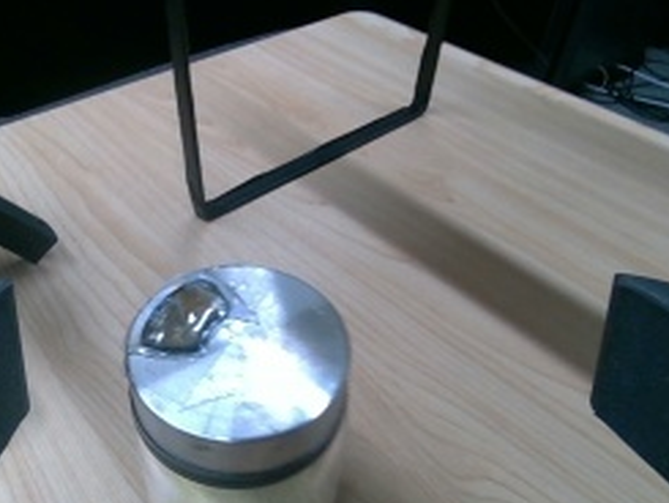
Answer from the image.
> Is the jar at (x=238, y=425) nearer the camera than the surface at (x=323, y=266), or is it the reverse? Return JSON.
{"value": "jar at (x=238, y=425)"}
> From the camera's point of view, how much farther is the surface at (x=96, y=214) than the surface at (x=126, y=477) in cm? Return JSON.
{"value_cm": 11.5}
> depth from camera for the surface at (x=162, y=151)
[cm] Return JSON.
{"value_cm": 36.7}
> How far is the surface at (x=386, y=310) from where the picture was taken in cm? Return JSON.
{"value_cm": 27.4}
